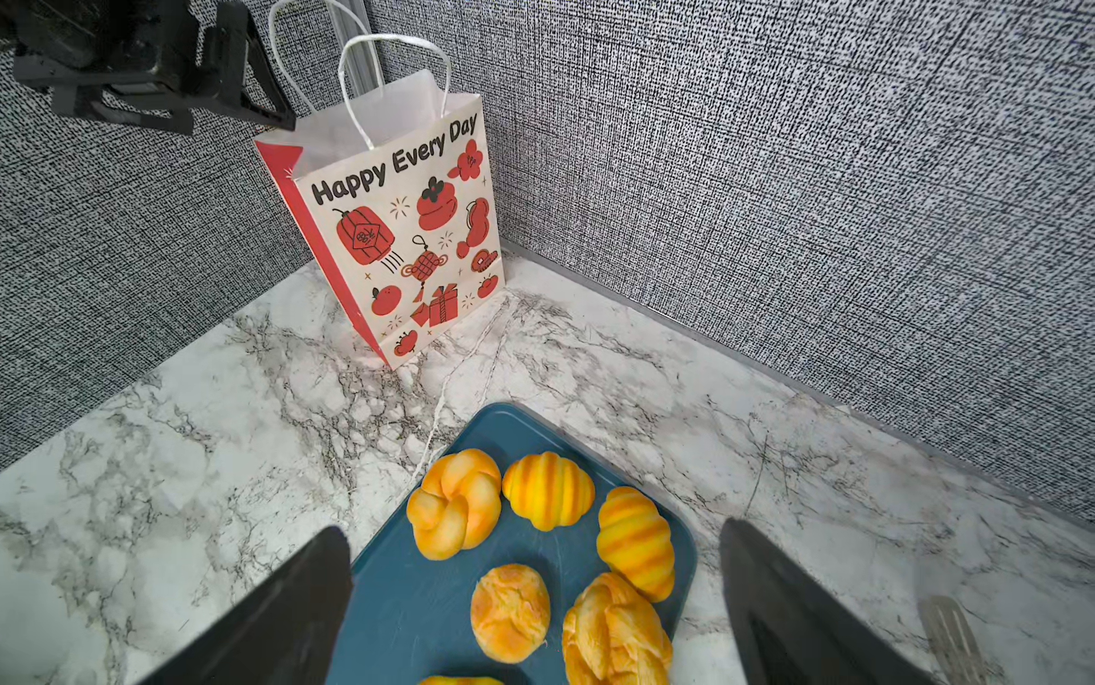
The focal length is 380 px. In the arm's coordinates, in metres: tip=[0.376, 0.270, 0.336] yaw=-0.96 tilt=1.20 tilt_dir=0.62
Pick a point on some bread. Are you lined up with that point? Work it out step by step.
Bread: pixel (511, 605)
Where the gripper would land if it went straight down: (540, 660)
Offset right in the picture ≈ -0.024 m
Offset up in the picture ≈ 0.032 m
Picture right, in the arm's axes = (cos(yaw), sin(yaw)) = (cos(-0.96), sin(-0.96)) = (0.574, -0.819)
Picture up, in the arm's axes = (-sin(yaw), cos(yaw)) = (0.819, 0.574)
Move = offset right × picture right + offset up × picture up = -0.024 × (0.574, -0.819) + 0.032 × (0.819, 0.574) = (0.012, 0.038) m
Goal = tip + move = (0.376, 0.270) + (0.012, 0.038) = (0.388, 0.308) m
Length of the move = √(0.012² + 0.038²) = 0.040 m
Lined up (within 0.02 m)? 0.040 ≥ 0.02, so no
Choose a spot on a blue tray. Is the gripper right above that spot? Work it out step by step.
Blue tray: pixel (405, 638)
Where the gripper would land if it went straight down: (540, 660)
Offset right in the picture ≈ -0.120 m
Offset up in the picture ≈ 0.014 m
Picture right, in the arm's axes = (cos(yaw), sin(yaw)) = (cos(-0.96), sin(-0.96)) = (0.574, -0.819)
Picture up, in the arm's axes = (-sin(yaw), cos(yaw)) = (0.819, 0.574)
Move = offset right × picture right + offset up × picture up = -0.120 × (0.574, -0.819) + 0.014 × (0.819, 0.574) = (-0.057, 0.106) m
Goal = tip + move = (0.376, 0.270) + (-0.057, 0.106) = (0.319, 0.376) m
Length of the move = √((-0.057)² + 0.106²) = 0.120 m
Lined up (within 0.02 m)? 0.120 ≥ 0.02, so no
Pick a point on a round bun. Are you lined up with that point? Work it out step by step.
Round bun: pixel (454, 507)
Where the gripper would land if it went straight down: (540, 660)
Offset right in the picture ≈ -0.082 m
Offset up in the picture ≈ 0.105 m
Picture right, in the arm's axes = (cos(yaw), sin(yaw)) = (cos(-0.96), sin(-0.96)) = (0.574, -0.819)
Picture up, in the arm's axes = (-sin(yaw), cos(yaw)) = (0.819, 0.574)
Move = offset right × picture right + offset up × picture up = -0.082 × (0.574, -0.819) + 0.105 × (0.819, 0.574) = (0.039, 0.127) m
Goal = tip + move = (0.376, 0.270) + (0.039, 0.127) = (0.415, 0.397) m
Length of the move = √(0.039² + 0.127²) = 0.133 m
Lined up (within 0.02 m)? 0.133 ≥ 0.02, so no
